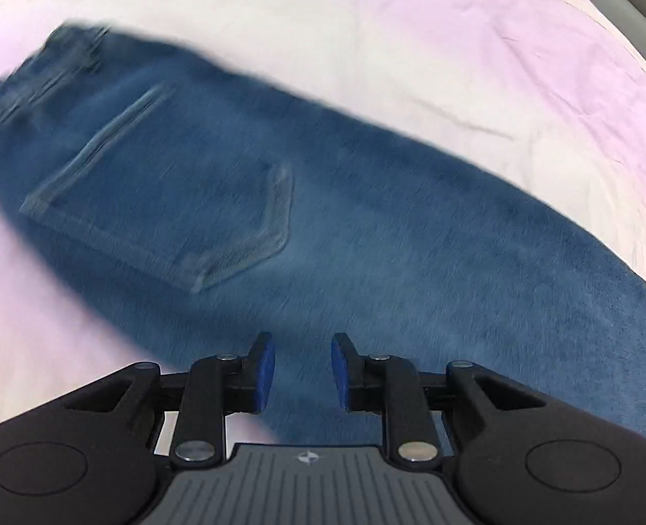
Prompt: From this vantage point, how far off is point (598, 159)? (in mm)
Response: 358 millimeters.

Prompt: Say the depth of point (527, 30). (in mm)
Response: 454 millimeters.

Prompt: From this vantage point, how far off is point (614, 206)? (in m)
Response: 0.330 meters.

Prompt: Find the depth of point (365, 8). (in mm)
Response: 353 millimeters.

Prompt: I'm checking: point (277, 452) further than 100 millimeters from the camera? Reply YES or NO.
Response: NO.

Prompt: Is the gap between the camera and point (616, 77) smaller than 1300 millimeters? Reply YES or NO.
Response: YES.

